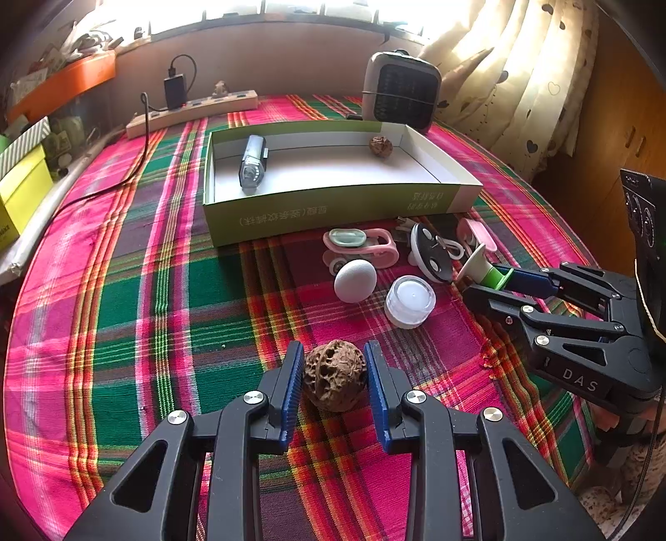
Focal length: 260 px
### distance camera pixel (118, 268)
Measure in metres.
Along the camera's viewing axis, pixel (118, 268) is 0.143 meters out.

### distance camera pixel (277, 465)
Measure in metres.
Along the camera's viewing axis, pixel (277, 465) is 0.093 meters out.

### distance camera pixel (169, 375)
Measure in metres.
Along the camera's viewing axis, pixel (169, 375) is 0.110 meters out.

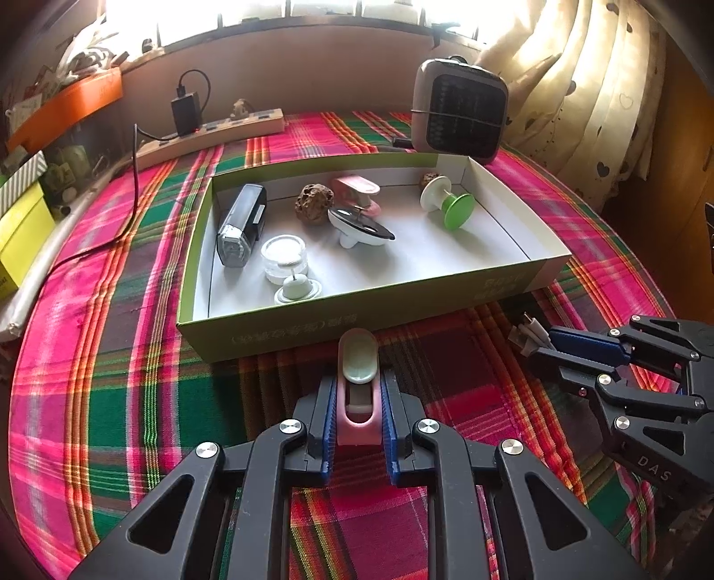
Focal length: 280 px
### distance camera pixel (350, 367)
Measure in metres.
Along the camera's viewing axis, pixel (350, 367) is 0.109 meters out.

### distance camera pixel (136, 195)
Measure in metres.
Along the camera's viewing axis, pixel (136, 195) is 0.166 meters out.

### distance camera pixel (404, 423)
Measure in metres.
Along the camera's viewing axis, pixel (404, 423) is 0.080 meters out.

